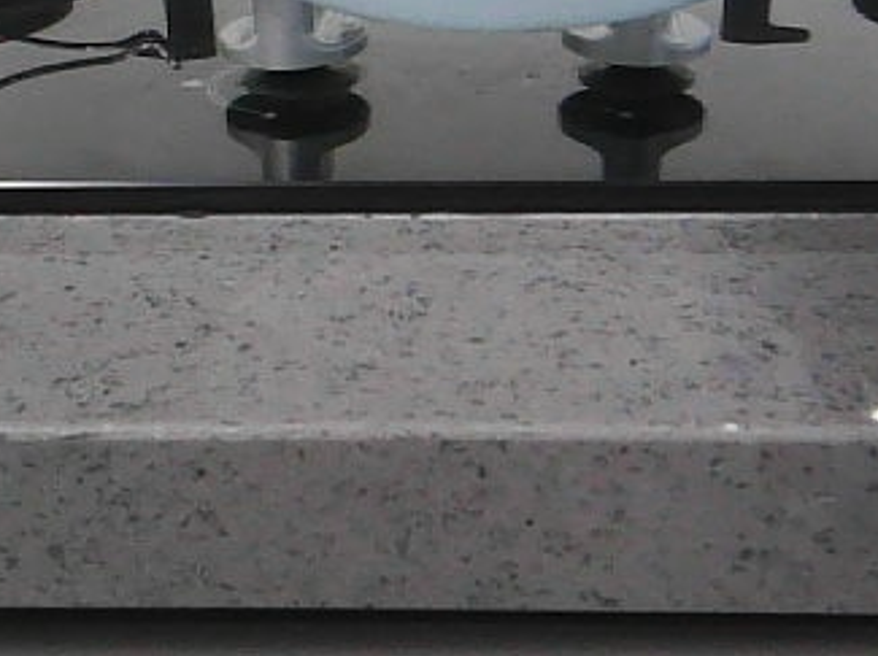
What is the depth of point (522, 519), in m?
0.239
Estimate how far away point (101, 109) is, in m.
0.851
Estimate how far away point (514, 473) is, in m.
0.236
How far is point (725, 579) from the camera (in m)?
0.245
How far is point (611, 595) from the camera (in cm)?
24.5
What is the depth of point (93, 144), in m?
0.856
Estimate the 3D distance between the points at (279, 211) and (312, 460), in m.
0.092
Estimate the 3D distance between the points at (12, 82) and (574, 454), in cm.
68.8
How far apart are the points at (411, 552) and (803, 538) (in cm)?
7.1
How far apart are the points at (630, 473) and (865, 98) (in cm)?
30.9
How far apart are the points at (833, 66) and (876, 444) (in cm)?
63.7
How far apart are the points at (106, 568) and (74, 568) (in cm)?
0.6
